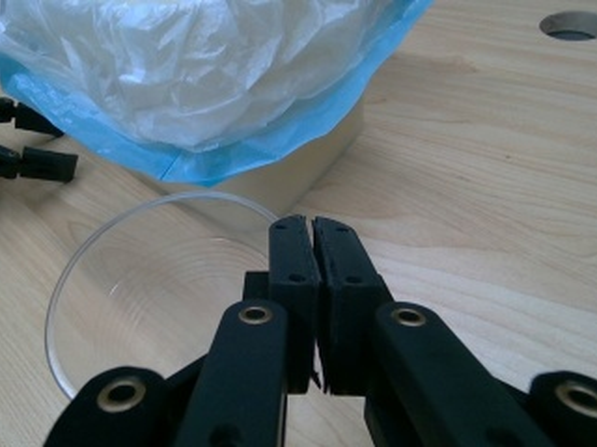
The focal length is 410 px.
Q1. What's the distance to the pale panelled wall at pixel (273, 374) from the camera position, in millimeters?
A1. I can't answer that: there isn't a pale panelled wall in the photo.

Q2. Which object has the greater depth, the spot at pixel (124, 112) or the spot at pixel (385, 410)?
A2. The spot at pixel (124, 112).

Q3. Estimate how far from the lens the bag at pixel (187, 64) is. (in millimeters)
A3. About 147 mm.

